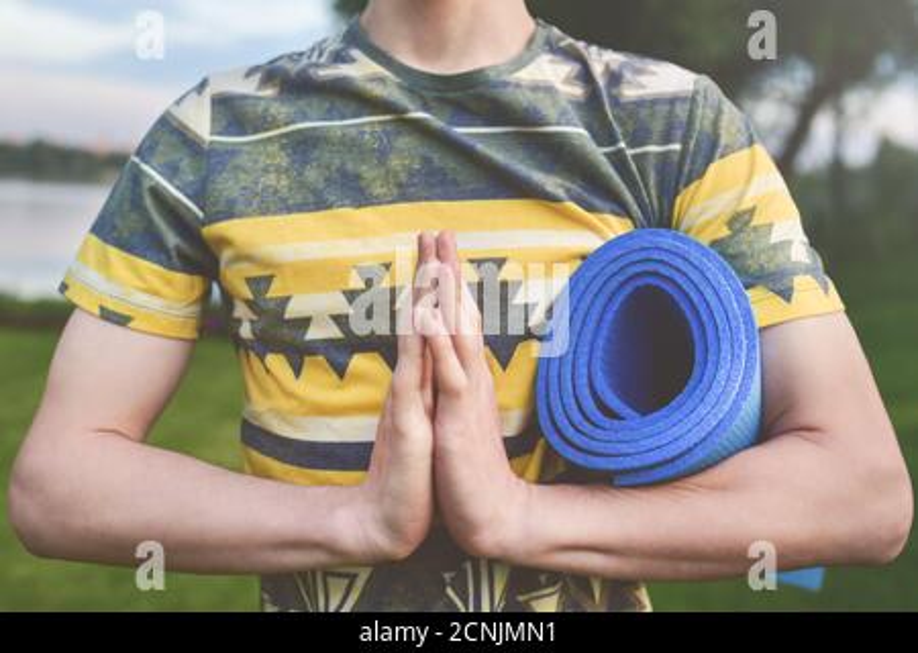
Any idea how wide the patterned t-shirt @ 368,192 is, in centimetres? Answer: about 45.4 cm
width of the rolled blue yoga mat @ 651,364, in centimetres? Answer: about 13.9 cm
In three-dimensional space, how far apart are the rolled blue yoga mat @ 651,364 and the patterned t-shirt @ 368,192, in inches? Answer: about 8.6 in
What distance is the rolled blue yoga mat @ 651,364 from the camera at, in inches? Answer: about 45.6 in
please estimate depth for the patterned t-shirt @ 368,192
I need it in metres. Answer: about 1.128 m
